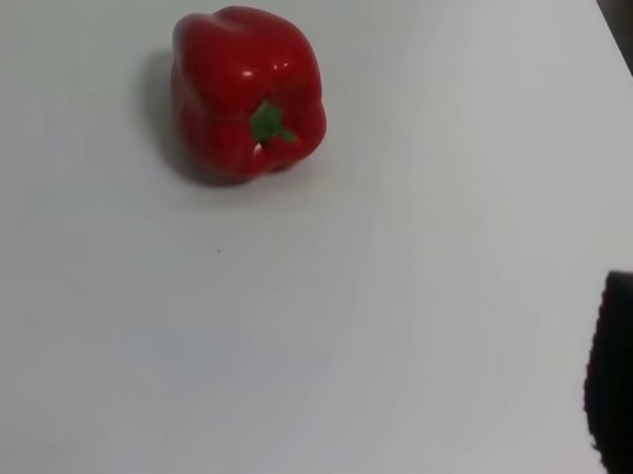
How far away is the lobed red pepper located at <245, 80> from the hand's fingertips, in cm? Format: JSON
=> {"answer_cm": 29.8}
